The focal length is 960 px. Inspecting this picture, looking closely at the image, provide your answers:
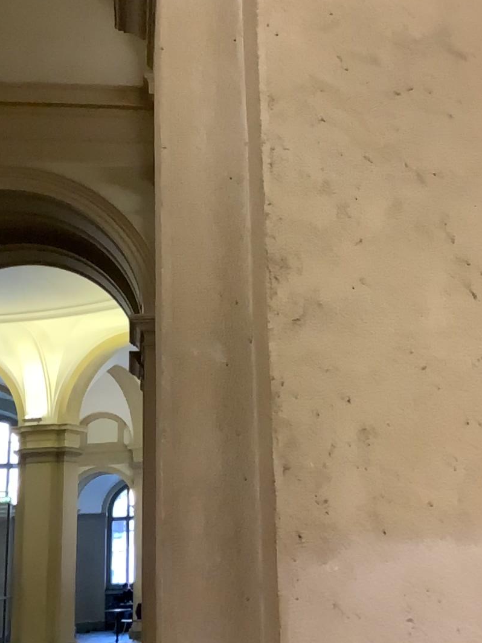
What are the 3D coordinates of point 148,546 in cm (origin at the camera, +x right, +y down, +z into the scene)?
(-17, 41, 178)

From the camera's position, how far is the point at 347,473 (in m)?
1.65

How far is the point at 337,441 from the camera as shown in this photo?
1660mm

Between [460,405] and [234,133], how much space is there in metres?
0.74

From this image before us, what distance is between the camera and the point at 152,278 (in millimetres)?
1896

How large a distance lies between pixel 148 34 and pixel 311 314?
74cm

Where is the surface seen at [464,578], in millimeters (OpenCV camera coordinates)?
(376, 429, 1627)

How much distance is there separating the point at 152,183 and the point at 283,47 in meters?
0.38

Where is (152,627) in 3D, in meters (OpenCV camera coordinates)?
(-0.16, 0.54, 1.76)

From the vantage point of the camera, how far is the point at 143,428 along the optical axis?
1.84 m

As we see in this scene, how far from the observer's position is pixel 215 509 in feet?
5.92

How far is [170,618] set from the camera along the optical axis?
5.76 feet

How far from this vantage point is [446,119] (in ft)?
5.99

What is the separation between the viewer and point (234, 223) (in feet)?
6.41

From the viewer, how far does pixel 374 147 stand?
180 cm
